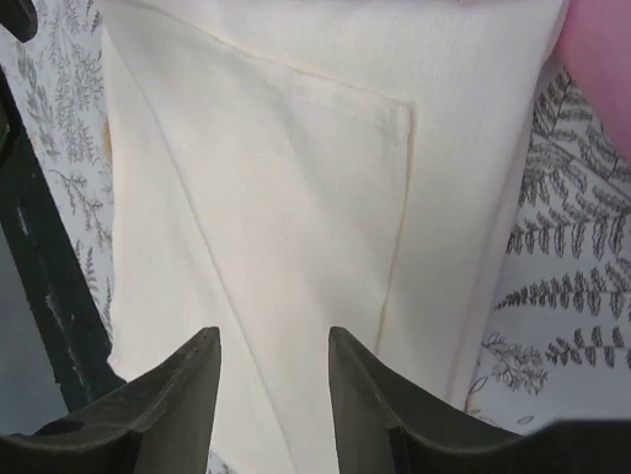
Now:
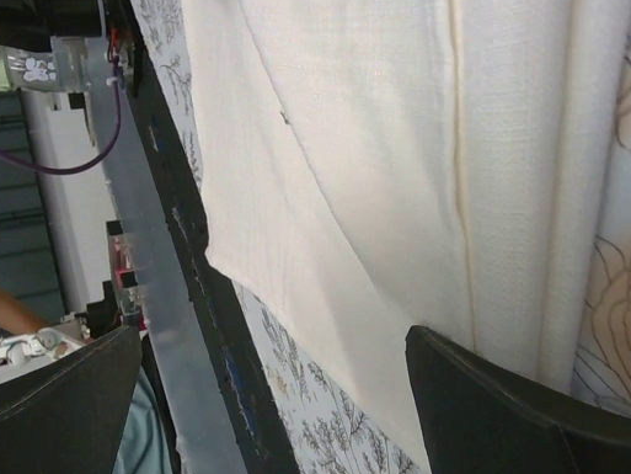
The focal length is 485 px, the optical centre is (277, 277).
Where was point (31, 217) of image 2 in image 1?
out of view
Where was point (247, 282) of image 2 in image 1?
hidden
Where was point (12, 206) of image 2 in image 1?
out of view
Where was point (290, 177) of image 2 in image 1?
[224, 343]
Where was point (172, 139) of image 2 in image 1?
[57, 237]
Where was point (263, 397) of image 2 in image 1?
out of view
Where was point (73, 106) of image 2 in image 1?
out of view
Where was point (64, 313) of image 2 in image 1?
out of view
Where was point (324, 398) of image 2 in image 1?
out of view
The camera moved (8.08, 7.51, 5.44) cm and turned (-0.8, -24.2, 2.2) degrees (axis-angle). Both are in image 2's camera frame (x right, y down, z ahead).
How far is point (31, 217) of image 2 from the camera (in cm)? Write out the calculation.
In image 1: out of view, so can't triangulate
Estimated depth: about 237.7 cm
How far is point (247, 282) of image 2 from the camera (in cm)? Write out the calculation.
In image 1: hidden, so can't triangulate
Estimated depth: about 27.9 cm
